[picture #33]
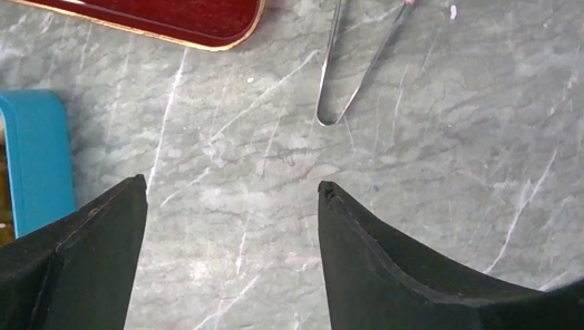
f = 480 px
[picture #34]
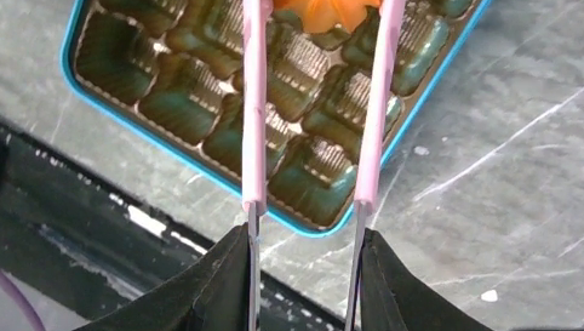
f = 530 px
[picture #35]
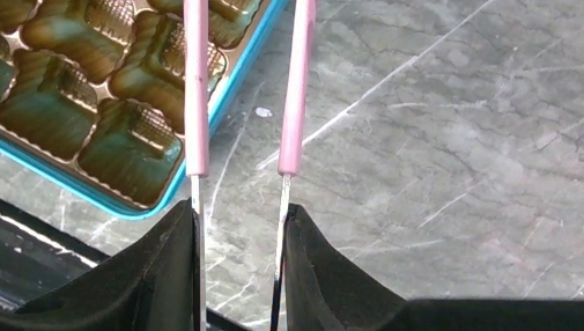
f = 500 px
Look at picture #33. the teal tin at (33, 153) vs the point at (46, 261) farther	The teal tin at (33, 153)
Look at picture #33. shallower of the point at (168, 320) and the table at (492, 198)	The table at (492, 198)
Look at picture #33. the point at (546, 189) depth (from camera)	0.297 metres
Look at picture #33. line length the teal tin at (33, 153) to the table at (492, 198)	0.291 metres
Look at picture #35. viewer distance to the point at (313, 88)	0.254 metres
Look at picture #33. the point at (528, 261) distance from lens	0.306 metres
